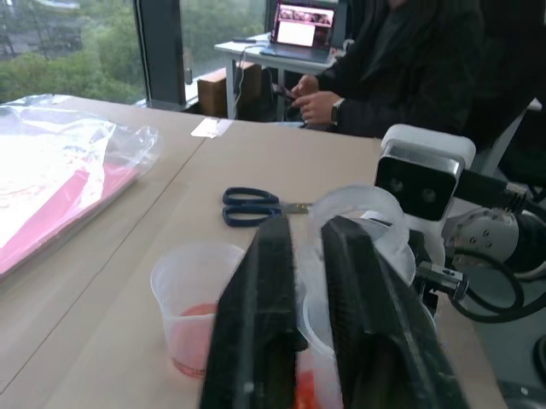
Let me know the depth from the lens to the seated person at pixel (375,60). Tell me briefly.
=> The seated person at pixel (375,60) sits about 35.4 inches away.
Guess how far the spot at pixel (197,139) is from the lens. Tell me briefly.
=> Estimated at 24.7 inches.
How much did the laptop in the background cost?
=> The photo doesn't show the laptop's price, so I can't tell.
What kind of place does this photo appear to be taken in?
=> It looks like an indoor workspace with tables beside large windows.
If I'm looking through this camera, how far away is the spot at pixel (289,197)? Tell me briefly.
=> Somewhere near 19.3 inches.
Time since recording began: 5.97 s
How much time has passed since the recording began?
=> 5.97 seconds have passed since the recording began.
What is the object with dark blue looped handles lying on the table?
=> It is a pair of scissors.
